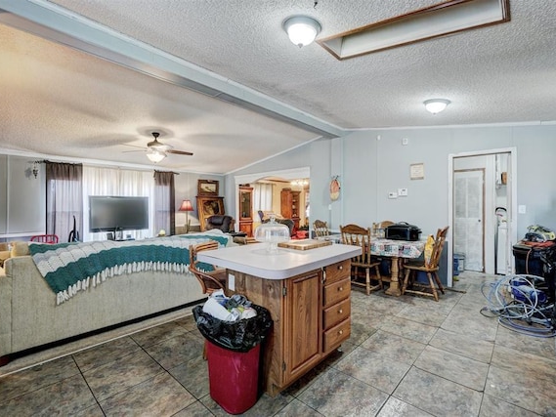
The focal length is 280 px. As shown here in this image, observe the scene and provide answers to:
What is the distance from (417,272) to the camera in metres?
4.50

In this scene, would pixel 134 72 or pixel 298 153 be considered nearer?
pixel 134 72

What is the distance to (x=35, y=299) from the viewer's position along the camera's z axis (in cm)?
228

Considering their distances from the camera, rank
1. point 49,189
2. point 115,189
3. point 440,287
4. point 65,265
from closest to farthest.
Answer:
1. point 65,265
2. point 440,287
3. point 49,189
4. point 115,189

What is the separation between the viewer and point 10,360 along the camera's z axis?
2.21 m

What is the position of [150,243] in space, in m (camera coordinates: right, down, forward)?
(-1.33, 0.37, 2.96)

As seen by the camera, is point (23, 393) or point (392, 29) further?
point (392, 29)

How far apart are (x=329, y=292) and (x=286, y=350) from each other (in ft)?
1.78

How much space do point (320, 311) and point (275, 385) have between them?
553mm

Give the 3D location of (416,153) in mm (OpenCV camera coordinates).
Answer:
(2234, -881, 4594)

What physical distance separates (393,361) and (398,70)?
255 centimetres

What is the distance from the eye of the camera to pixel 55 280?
2333 millimetres

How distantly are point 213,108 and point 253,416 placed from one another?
365cm

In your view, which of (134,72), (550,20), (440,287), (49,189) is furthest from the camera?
(49,189)

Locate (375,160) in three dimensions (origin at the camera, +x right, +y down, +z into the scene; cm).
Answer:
(171, -84, 497)

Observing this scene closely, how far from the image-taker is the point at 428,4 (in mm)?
1819

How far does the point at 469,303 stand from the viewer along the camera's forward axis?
3.60m

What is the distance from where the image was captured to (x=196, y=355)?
230cm

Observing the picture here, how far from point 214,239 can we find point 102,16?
232 centimetres

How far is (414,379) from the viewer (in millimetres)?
2029

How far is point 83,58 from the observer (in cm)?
259

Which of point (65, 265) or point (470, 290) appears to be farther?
point (470, 290)

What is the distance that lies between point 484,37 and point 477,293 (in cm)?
334
